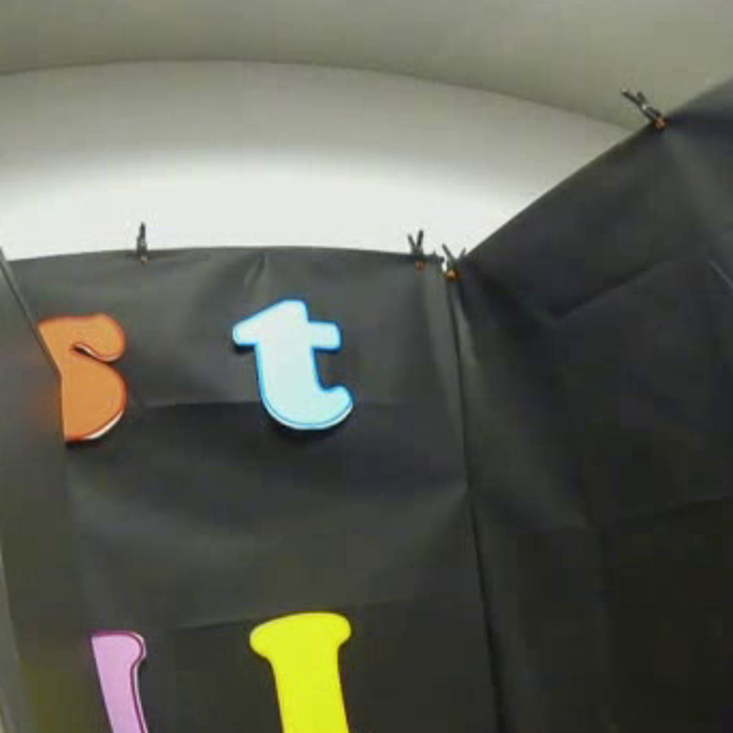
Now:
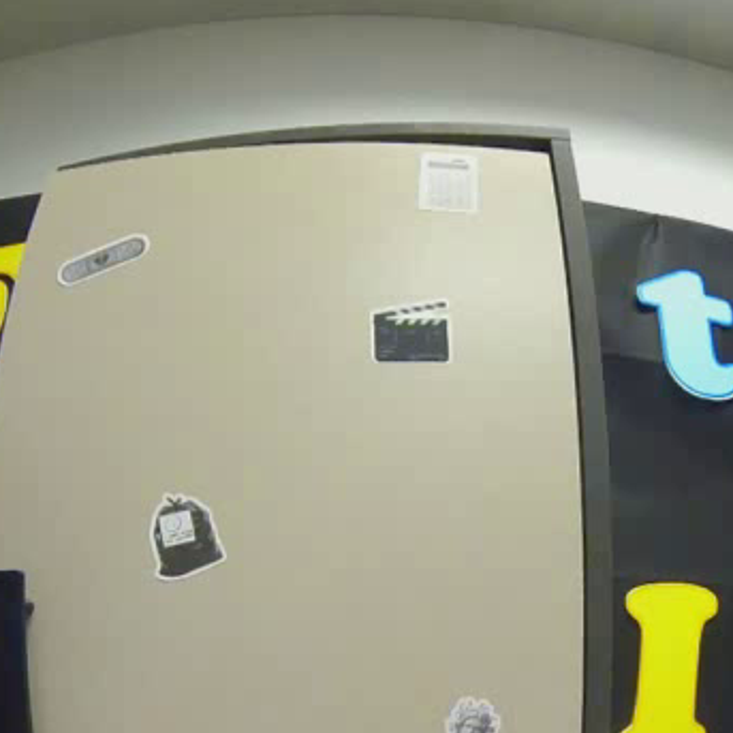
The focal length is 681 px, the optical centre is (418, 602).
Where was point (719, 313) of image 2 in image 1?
[323, 337]
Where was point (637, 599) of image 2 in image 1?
[262, 636]
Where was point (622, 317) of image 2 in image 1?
[218, 362]
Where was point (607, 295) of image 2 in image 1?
[201, 343]
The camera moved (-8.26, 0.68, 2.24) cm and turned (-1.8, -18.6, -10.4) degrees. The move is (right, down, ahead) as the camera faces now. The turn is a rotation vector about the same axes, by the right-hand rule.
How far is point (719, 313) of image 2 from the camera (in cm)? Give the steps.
Same point in image 1: (323, 337)
Lens distortion: too large to triangulate
Depth ≈ 36.1 cm
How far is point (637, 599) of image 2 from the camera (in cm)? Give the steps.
Same point in image 1: (262, 636)
Lens distortion: too large to triangulate
Depth ≈ 35.3 cm
